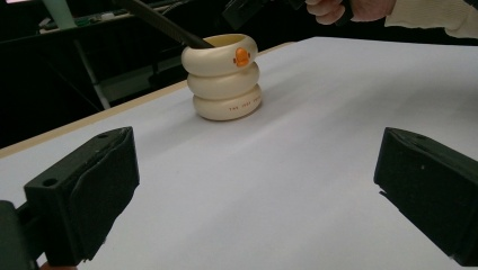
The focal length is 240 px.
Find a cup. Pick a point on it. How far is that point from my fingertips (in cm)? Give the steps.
Where the fingertips would meet: pixel (261, 149), depth ≈ 11.2 cm
Cup: pixel (221, 68), depth ≈ 29.4 cm
Forward = object depth - fingertip depth = 29.4 - 11.2 = 18.2 cm
Right of the fingertips ≈ -3.0 cm
Down from the fingertips ≈ -8.7 cm
Total distance = √(forward² + right² + down²) = √(18.2² + (-3.0)² + (-8.7)²) = 20.4 cm
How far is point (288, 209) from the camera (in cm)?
19.9
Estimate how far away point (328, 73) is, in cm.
44.7
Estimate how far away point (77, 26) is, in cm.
92.5
